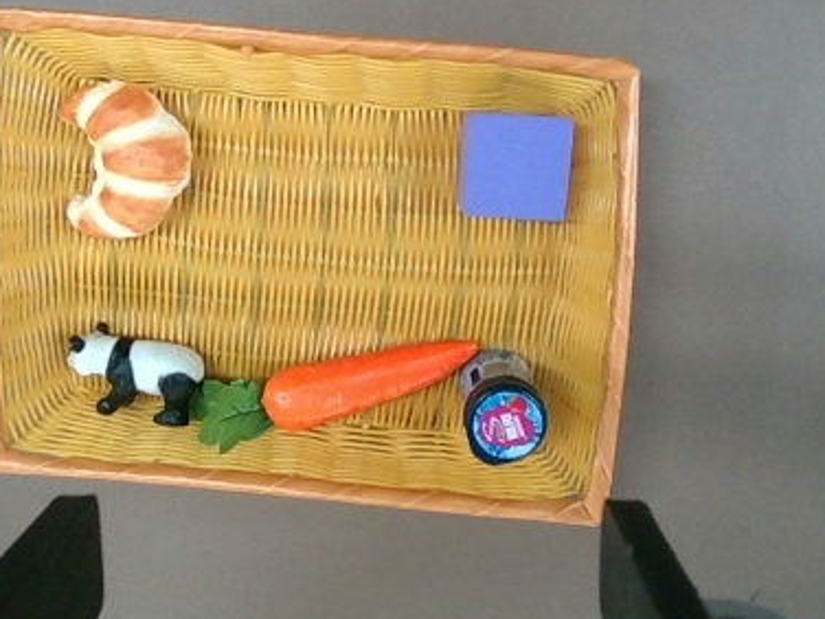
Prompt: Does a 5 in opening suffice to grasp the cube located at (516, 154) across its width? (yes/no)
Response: yes

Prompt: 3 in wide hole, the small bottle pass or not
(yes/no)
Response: yes

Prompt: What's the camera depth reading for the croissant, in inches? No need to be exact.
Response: 20

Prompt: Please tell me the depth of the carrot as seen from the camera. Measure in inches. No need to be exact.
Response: 21

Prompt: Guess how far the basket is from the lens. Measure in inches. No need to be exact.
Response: 22

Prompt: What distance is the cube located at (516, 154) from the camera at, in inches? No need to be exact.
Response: 20

